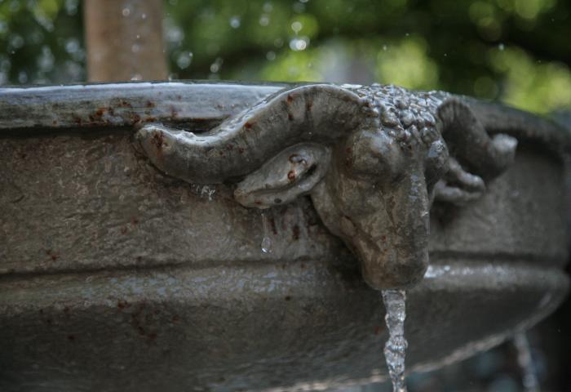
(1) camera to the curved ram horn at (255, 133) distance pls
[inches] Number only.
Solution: 43.0
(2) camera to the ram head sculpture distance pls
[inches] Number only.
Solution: 44.0
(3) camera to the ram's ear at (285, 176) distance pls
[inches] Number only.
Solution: 43.8
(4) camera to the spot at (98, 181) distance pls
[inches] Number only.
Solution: 43.8
